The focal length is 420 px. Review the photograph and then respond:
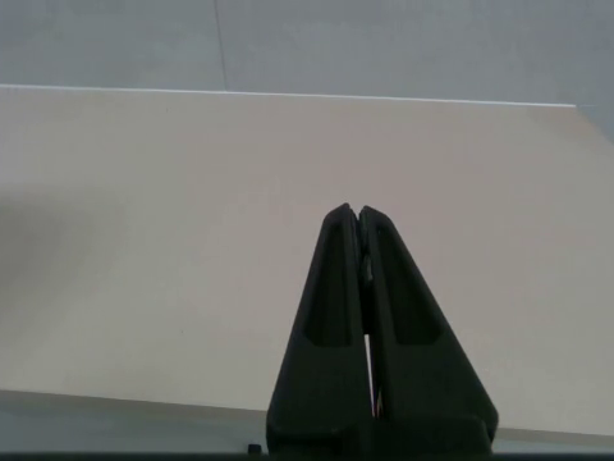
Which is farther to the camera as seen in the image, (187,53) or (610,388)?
(187,53)

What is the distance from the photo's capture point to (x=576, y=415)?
28.3cm

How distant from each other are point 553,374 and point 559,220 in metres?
0.195

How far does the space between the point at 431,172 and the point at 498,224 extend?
0.364 ft

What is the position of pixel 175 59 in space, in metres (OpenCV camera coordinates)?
(-0.210, -0.275, 0.684)

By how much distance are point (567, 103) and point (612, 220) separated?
310 mm

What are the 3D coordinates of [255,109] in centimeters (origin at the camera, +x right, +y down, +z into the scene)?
(-7.5, -17.8, 62.3)

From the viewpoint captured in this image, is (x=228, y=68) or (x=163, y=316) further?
(x=228, y=68)

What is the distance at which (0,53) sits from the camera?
71.6 cm

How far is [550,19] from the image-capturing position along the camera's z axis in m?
0.579

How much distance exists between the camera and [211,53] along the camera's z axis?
2.205ft

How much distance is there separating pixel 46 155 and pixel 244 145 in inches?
9.48

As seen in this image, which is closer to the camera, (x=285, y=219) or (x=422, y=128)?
(x=285, y=219)

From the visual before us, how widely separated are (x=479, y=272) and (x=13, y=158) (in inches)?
21.68

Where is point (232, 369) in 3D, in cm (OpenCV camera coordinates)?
(-5.5, 10.3, 31.4)

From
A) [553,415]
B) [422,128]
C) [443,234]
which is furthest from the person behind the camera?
[422,128]

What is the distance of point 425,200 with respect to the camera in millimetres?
464

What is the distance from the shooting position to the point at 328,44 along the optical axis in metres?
0.645

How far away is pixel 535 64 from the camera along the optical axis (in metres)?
0.618

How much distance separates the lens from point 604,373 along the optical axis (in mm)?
307

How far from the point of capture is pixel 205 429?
1.007 feet

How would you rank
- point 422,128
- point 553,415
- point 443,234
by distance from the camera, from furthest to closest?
point 422,128, point 443,234, point 553,415

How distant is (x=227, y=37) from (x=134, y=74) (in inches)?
6.89
